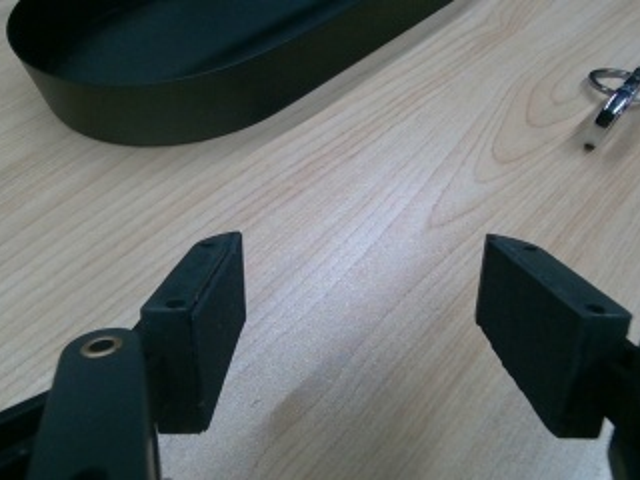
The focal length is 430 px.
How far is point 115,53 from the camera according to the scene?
237 mm

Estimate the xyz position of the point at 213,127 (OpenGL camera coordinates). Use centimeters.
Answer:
(-4.7, 4.9, -18.8)

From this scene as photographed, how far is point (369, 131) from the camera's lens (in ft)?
0.625

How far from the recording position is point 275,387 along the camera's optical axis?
0.409 feet

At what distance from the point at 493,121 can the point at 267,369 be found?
5.65 inches

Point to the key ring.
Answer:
[619,95]

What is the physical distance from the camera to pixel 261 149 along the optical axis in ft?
0.614

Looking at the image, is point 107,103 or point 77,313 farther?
point 107,103

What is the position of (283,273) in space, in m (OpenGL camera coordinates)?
(-0.013, -0.011, -0.148)

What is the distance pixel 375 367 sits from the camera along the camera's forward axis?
12.7 centimetres

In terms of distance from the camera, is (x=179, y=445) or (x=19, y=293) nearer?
(x=179, y=445)

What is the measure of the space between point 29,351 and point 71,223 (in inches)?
2.05

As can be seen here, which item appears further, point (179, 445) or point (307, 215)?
point (307, 215)

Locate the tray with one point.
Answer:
[199,91]

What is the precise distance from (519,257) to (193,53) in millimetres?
213

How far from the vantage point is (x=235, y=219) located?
16.4 centimetres

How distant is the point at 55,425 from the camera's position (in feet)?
0.168

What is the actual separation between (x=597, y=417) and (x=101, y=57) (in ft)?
0.877

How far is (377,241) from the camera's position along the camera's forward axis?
0.505ft
